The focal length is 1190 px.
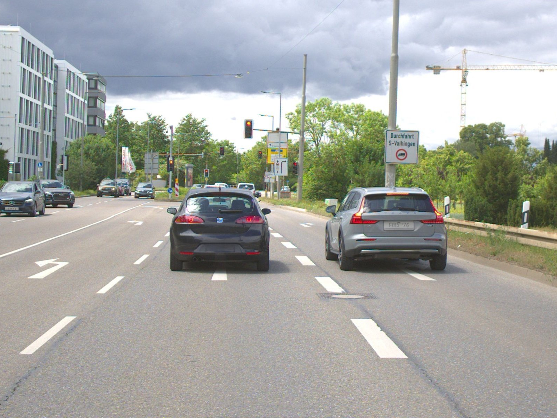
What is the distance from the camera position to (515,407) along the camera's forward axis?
8345 mm

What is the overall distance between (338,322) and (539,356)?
2.99 m

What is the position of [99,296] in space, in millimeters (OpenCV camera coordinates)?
(-2408, 1162, 15981)

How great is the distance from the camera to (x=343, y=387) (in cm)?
911

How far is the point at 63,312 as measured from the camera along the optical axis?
1404 cm

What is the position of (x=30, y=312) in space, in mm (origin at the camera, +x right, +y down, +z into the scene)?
(-2908, 1201, 13924)

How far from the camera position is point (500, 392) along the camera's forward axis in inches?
353

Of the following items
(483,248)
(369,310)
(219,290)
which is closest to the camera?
(369,310)

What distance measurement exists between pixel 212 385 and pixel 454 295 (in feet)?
25.6

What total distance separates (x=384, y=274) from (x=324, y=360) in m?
9.59

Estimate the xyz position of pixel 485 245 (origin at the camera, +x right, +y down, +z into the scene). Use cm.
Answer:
(430, 75, 2489)

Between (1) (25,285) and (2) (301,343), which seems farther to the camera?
(1) (25,285)

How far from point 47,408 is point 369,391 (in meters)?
2.37

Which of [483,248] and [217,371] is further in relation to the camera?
[483,248]

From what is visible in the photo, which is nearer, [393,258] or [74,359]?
[74,359]

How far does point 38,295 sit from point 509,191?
58.8 metres

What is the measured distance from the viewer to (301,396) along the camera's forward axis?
28.5 ft

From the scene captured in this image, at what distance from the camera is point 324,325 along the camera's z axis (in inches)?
506

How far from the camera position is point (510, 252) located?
22.1 m

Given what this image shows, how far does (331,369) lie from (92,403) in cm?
236

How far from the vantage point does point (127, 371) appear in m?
9.68

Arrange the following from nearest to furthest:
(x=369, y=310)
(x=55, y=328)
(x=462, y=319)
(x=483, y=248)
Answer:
(x=55, y=328), (x=462, y=319), (x=369, y=310), (x=483, y=248)

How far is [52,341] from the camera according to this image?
37.7ft
